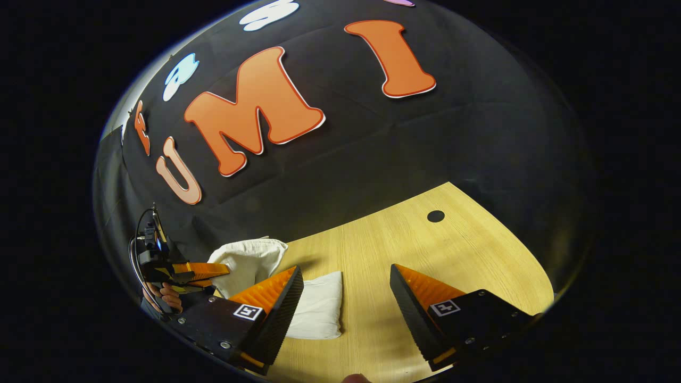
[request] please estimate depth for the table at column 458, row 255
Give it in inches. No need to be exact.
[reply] 12 in
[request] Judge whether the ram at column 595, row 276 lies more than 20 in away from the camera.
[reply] no ram in this image
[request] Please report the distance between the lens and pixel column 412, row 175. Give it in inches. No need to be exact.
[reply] 20 in
